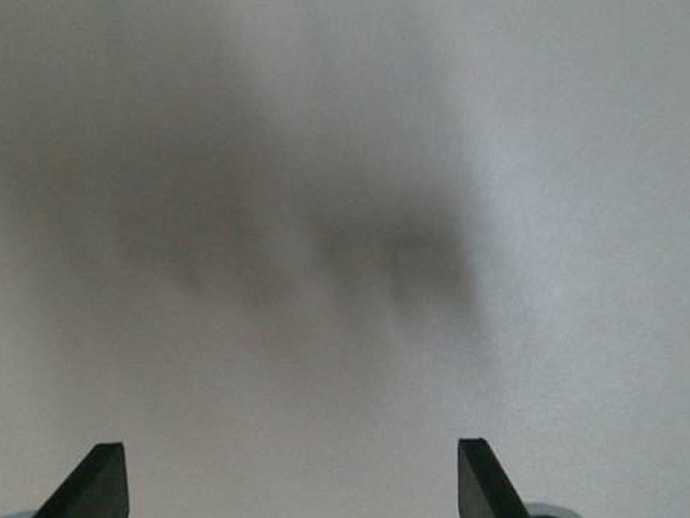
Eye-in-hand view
Q1. The point at 590,25 or the point at 16,434: which one is farther away from the camera?
A1. point at 16,434

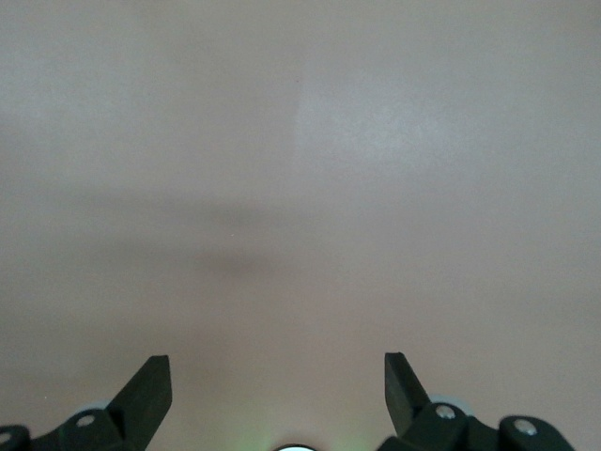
Q2. The point at 45,27 or the point at 20,338: which one is farther away from the camera?
A2. point at 20,338

